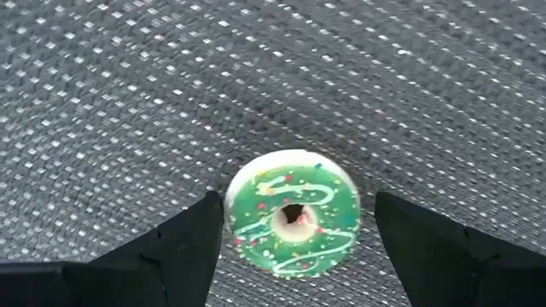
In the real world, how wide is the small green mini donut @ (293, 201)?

4.3 centimeters

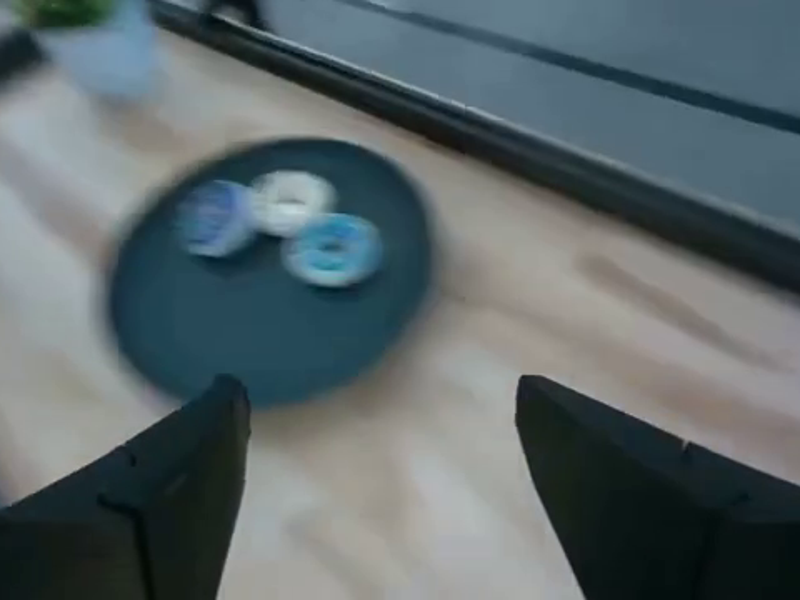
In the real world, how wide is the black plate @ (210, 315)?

18.3 centimeters

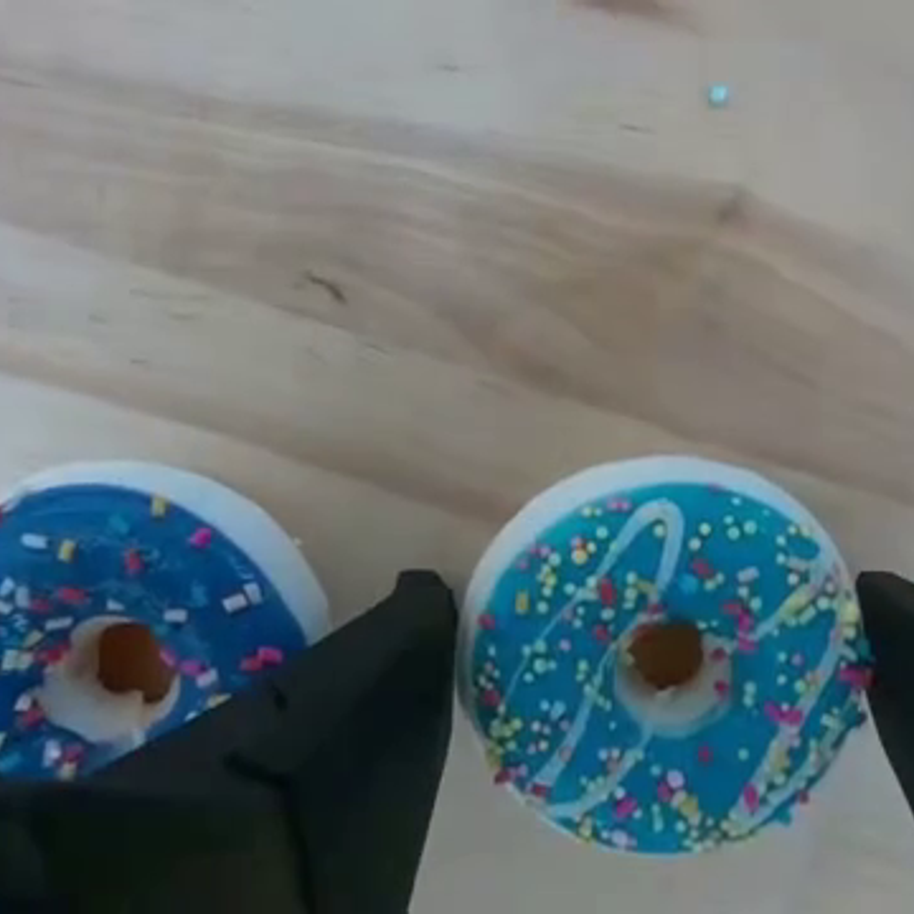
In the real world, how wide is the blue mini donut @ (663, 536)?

4.2 centimeters

